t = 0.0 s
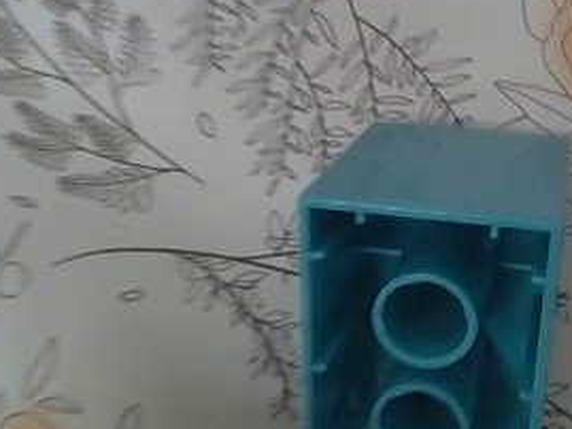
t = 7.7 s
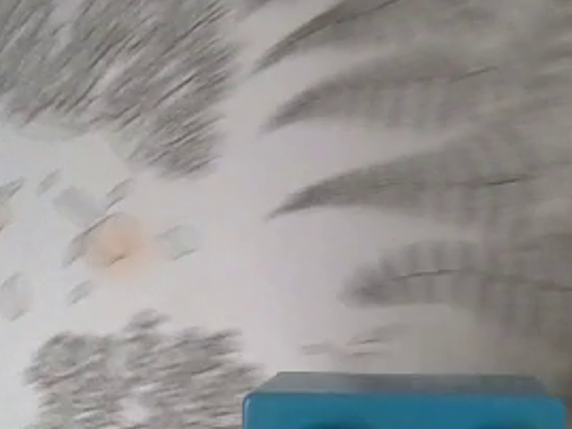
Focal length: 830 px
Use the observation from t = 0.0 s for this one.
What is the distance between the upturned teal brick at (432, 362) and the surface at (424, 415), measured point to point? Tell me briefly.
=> ~13 millimeters
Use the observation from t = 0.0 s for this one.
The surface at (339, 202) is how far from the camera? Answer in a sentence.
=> It's 98 millimeters away.
